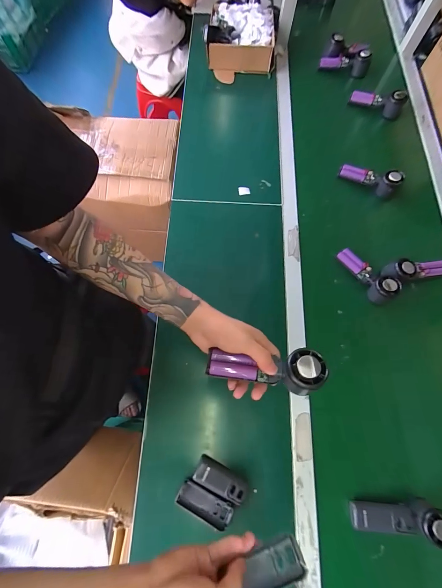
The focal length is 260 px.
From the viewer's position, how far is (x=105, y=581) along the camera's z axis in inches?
11.15

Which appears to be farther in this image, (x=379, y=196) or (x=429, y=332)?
(x=379, y=196)

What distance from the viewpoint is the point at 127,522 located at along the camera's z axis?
490 mm

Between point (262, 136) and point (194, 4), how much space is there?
1.731 ft

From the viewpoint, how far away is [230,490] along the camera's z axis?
489 mm

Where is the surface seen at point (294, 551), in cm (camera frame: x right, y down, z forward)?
(9.3, 32.4, 33.0)

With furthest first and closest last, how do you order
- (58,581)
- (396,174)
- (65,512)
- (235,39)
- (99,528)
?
(235,39) → (396,174) → (99,528) → (65,512) → (58,581)

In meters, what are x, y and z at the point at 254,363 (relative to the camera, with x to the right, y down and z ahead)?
(0.047, 0.099, 0.371)

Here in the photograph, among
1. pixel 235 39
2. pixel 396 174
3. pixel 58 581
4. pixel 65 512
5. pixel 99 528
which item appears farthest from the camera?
pixel 235 39

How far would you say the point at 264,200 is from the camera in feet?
2.31

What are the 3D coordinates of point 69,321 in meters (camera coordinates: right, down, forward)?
(-0.191, 0.035, 0.331)

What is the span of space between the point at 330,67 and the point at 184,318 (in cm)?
101.4

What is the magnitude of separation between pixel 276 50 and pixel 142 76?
2.152ft

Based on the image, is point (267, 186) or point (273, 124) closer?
point (267, 186)

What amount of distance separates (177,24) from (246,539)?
5.304 feet

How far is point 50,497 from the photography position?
1.635ft

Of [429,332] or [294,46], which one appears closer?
[429,332]

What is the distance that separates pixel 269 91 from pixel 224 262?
61.0cm

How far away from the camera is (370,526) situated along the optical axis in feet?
1.53

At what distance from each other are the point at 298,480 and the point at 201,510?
191mm

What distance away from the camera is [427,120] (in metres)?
0.81

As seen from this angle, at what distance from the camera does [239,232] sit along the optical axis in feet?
2.60

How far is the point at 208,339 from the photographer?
1.208 feet
